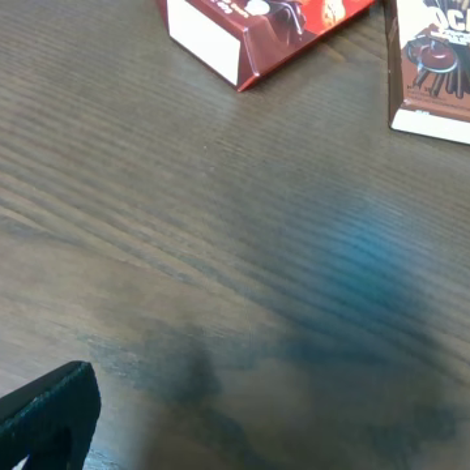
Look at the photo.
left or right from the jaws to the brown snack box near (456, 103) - Right.
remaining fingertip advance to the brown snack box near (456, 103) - 17.7cm.
